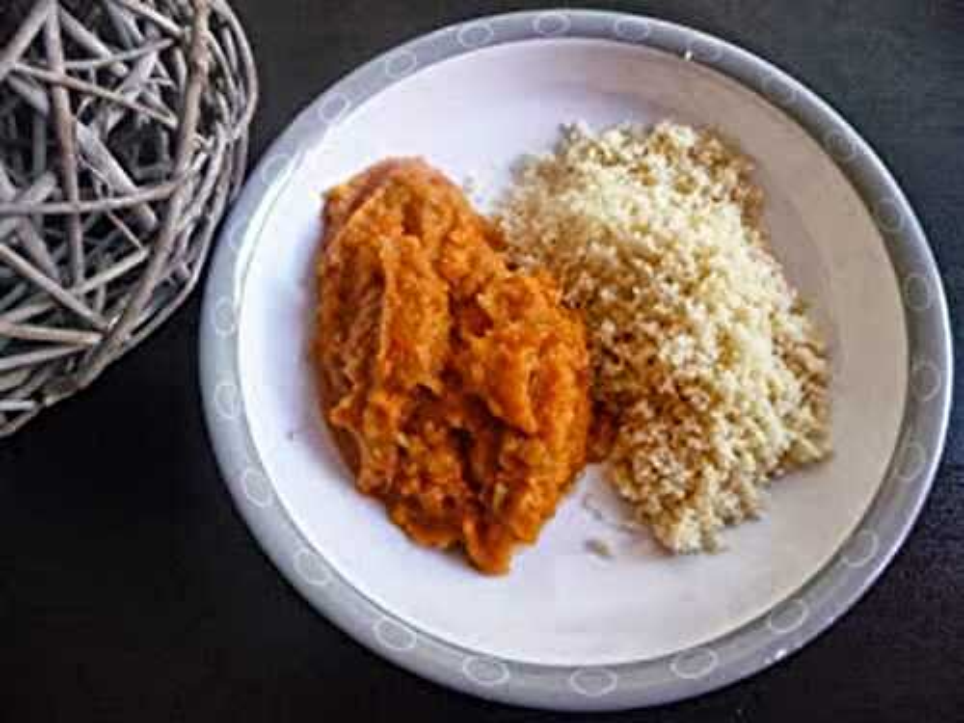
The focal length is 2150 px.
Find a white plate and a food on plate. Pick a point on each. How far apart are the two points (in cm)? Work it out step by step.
White plate: pixel (558, 579), depth ≈ 60.2 cm
Food on plate: pixel (675, 319), depth ≈ 60.6 cm
Offset in the image plane ≈ 8.0 cm
Depth offset = 60.6 - 60.2 = 0.4 cm
Total distance = √(offset in the image plane² + depth offset²) = √(8.0² + 0.4²) = 8.0 cm
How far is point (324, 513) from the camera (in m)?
0.603
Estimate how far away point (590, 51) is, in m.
0.656
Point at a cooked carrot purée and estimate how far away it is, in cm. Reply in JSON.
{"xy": [446, 365], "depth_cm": 60.7}
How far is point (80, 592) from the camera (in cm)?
60.4
